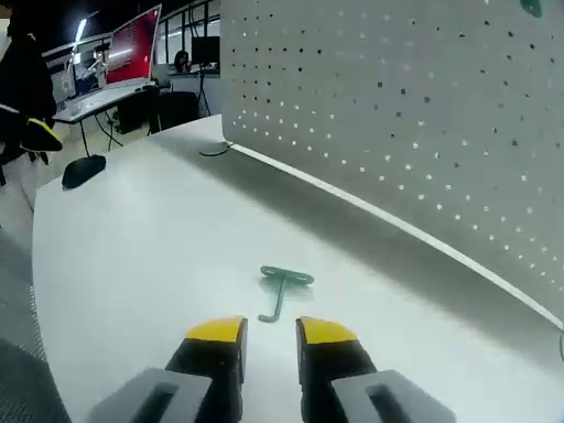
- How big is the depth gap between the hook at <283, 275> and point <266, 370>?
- 0.054 m
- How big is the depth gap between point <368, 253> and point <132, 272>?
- 0.043 m
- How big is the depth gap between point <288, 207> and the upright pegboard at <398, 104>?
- 0.081 m
